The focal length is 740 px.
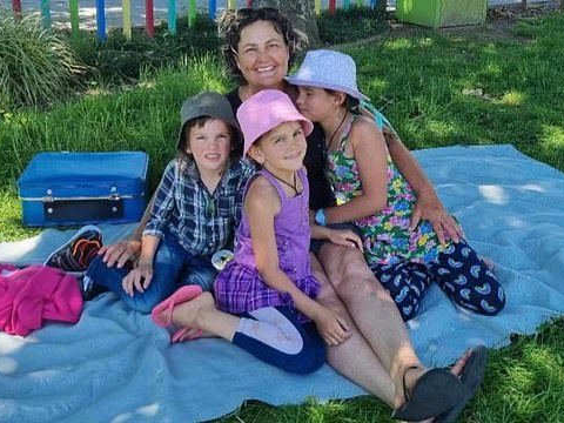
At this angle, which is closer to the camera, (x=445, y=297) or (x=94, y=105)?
(x=445, y=297)

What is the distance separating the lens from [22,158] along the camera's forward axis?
4.64m

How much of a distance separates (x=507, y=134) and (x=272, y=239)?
125 inches

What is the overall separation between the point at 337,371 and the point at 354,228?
2.37ft

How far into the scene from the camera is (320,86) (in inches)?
115

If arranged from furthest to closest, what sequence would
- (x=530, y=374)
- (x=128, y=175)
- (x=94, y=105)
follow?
1. (x=94, y=105)
2. (x=128, y=175)
3. (x=530, y=374)

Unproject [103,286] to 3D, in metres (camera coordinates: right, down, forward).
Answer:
(-0.78, 0.33, 3.23)

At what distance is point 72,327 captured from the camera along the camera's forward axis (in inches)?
118

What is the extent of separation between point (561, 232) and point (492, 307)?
1.00m

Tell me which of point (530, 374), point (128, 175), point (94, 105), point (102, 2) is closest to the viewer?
point (530, 374)

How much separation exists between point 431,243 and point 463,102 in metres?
2.92

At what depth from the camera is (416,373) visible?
7.77ft

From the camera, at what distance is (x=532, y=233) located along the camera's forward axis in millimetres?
3788

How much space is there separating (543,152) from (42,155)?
3.28 m

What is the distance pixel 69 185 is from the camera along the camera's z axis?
3.91 m

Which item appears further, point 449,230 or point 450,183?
point 450,183

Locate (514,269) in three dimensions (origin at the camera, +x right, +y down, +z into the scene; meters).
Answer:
(1.09, 0.27, 3.45)

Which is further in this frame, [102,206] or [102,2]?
[102,2]

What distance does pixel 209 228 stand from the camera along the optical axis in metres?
3.23

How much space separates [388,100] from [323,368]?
3.48 m

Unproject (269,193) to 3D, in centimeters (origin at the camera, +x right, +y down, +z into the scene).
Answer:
(-5, -7, 278)

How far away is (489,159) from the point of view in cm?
484

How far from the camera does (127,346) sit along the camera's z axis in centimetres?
288
